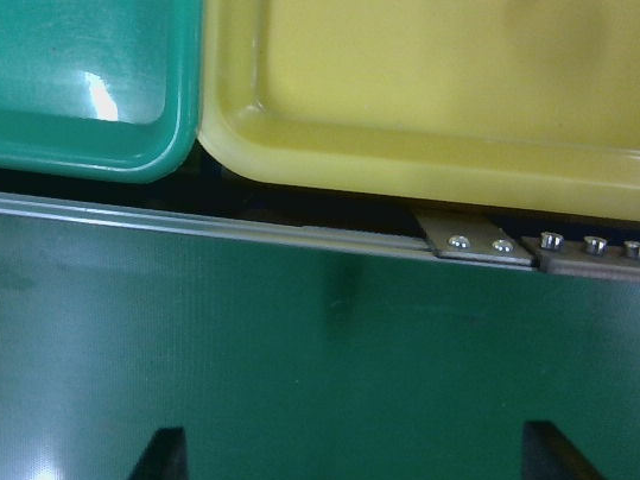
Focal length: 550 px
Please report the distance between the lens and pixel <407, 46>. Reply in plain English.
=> Close to 0.229 metres.
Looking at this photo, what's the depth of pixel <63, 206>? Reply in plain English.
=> 0.198 metres.
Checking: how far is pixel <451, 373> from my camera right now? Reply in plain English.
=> 0.198 metres, roughly.
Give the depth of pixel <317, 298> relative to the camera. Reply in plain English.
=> Its depth is about 0.192 metres.
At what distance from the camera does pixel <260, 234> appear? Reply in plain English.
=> It's about 0.191 metres away.
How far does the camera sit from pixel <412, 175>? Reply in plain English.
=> I'd say 0.216 metres.
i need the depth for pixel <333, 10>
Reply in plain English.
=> 0.226 metres.
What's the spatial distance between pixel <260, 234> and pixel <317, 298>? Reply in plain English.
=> ~0.030 metres
